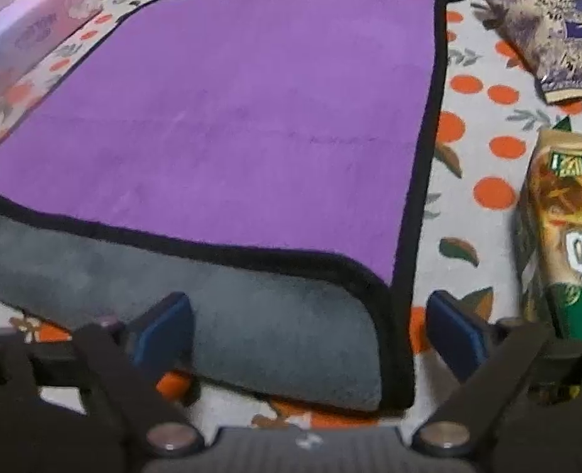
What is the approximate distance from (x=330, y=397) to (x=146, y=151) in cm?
17.9

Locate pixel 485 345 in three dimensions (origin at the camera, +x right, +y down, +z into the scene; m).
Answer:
(0.045, 0.027, 0.101)

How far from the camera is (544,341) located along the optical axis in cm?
8.4

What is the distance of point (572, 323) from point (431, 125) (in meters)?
0.143

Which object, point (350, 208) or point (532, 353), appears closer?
point (532, 353)

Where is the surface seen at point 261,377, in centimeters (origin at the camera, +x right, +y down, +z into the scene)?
(-1.0, 4.8, 15.4)

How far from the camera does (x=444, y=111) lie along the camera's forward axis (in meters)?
0.246

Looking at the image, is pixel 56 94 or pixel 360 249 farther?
pixel 56 94

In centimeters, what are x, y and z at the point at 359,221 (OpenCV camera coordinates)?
(3.0, -0.6, 20.5)

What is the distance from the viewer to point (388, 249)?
7.63 inches

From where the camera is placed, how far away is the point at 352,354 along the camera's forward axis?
14.1 cm

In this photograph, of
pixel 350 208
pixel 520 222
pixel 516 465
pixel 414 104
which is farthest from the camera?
pixel 414 104

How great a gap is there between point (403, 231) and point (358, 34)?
0.576ft

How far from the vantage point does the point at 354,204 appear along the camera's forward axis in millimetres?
212

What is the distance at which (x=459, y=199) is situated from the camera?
0.673ft

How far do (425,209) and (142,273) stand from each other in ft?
0.419

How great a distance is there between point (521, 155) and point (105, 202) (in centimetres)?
22.0

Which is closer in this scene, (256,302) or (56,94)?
(256,302)

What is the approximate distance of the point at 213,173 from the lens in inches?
9.35

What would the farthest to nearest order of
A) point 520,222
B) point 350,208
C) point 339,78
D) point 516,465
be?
point 339,78 → point 350,208 → point 520,222 → point 516,465

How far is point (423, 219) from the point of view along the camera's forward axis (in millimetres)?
202

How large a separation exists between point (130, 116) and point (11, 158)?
0.094 metres

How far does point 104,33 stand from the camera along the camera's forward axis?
0.391 meters
